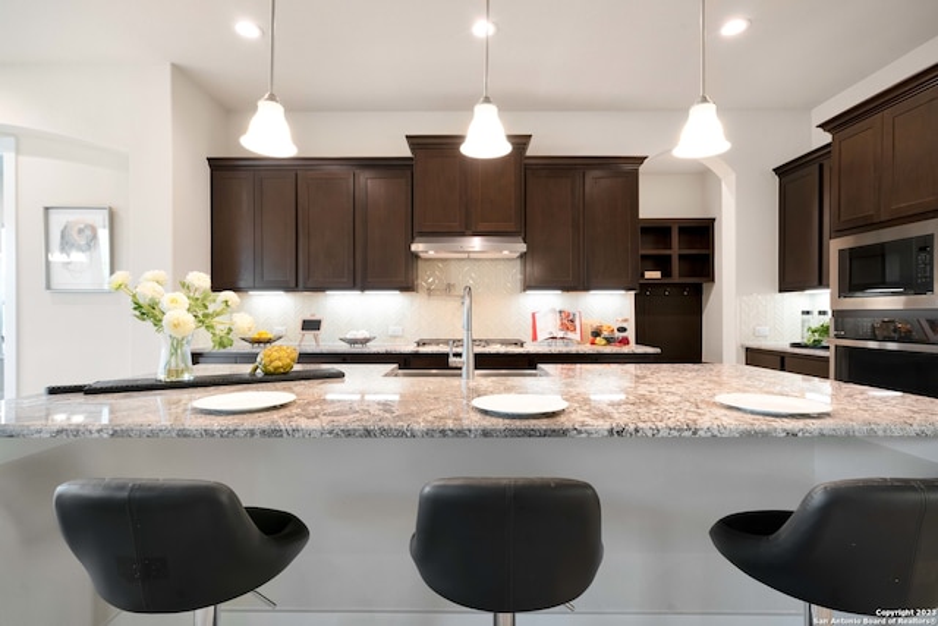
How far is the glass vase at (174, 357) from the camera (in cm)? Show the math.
Edges: (167, 333), (167, 381)
Actual span ≈ 18.1 cm
Span in the image = 381 − 333 = 48 px
Focal length ≈ 430 px
Distance from the camera = focal length × actual span / span in the image = 430 × 18.1 / 48 = 162.1 cm
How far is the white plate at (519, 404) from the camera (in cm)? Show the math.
Edges: (470, 404), (568, 404)
Actual span ≈ 27.1 cm
Span in the image = 568 − 470 = 98 px
Distance from the camera = focal length × actual span / span in the image = 430 × 27.1 / 98 = 118.9 cm
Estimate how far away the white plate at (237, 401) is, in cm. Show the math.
Edges: (190, 406), (296, 398)
Actual span ≈ 30.6 cm
Span in the image = √((296 − 190)² + (406 − 398)²) = 106 px
Distance from the camera = focal length × actual span / span in the image = 430 × 30.6 / 106 = 124.1 cm
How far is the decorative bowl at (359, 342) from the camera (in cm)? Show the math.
Edges: (338, 339), (375, 338)
Actual span ≈ 29.7 cm
Span in the image = √((375 − 338)² + (339 − 338)²) = 37 px
Distance from the camera = focal length × actual span / span in the image = 430 × 29.7 / 37 = 345.2 cm
